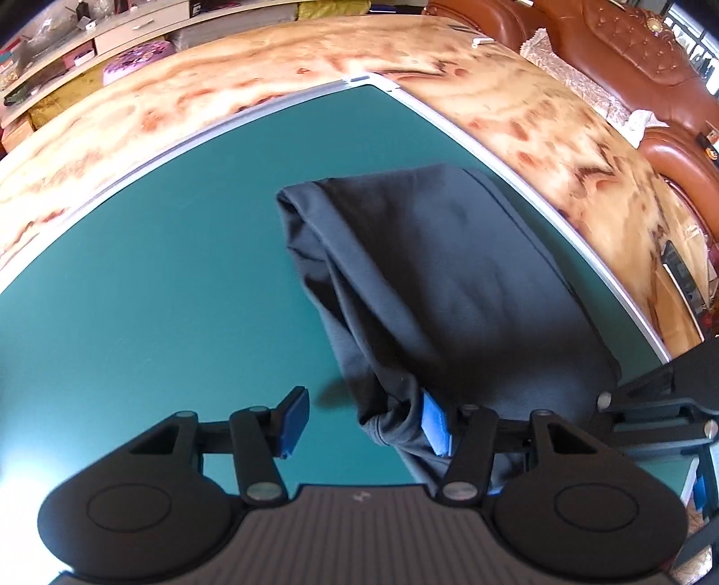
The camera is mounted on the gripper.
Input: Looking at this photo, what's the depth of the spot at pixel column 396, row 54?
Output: around 40 cm
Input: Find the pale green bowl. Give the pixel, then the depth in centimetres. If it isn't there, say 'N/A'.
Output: N/A
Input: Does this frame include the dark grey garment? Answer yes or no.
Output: yes
